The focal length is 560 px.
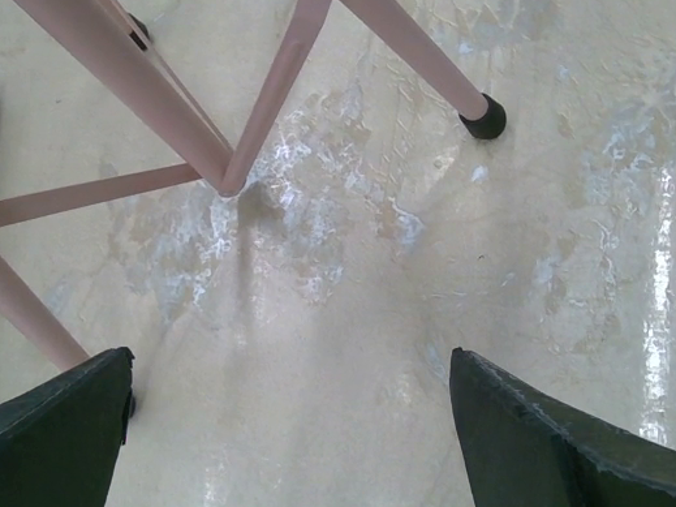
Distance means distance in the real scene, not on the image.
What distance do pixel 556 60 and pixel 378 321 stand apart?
16.9 centimetres

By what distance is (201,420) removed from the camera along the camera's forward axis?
11.45 inches

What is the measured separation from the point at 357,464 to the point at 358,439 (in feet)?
0.038

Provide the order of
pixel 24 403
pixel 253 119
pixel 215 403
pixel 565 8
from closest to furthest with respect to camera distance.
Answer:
1. pixel 24 403
2. pixel 253 119
3. pixel 215 403
4. pixel 565 8

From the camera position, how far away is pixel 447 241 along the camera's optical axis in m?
0.291

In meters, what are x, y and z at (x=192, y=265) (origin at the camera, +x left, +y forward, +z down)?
(0.084, 0.317, 0.007)

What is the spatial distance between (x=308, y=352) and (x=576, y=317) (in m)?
0.132

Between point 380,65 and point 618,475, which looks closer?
point 618,475

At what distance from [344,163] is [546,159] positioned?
0.348ft

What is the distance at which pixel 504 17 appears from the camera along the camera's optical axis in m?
0.319

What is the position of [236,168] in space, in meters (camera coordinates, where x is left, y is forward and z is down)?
(0.049, 0.267, -0.040)

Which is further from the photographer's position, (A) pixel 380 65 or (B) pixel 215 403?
(A) pixel 380 65

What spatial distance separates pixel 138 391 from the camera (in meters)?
0.302

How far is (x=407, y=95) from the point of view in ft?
1.043

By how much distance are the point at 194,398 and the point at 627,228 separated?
235 mm

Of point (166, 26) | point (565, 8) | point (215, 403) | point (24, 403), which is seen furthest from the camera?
point (166, 26)

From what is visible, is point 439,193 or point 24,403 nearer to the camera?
point 24,403

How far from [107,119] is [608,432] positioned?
1.143 ft

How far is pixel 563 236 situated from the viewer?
279mm

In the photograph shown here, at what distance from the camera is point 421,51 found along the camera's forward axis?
8.70 inches

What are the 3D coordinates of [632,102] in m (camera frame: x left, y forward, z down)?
(-0.150, 0.291, -0.077)

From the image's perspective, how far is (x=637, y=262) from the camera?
0.269 metres

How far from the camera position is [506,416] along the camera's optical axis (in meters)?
0.105
